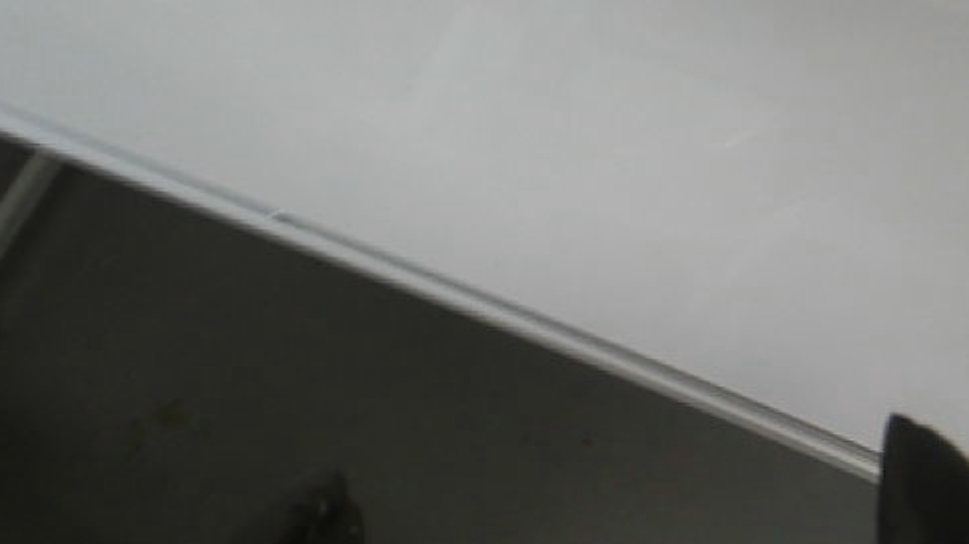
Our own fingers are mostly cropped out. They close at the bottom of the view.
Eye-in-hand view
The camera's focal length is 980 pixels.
To get my fingers lined up with the whiteboard seen at (x=676, y=46), which way and how far do I move sideways? right by 0.019 metres
Tool tip moves 0.2 metres along its heading. Still short of the whiteboard seen at (x=676, y=46) afterwards? (Y/N) Y
Which direction along the image's vertical axis must the gripper shift to point at the whiteboard seen at (x=676, y=46)? up
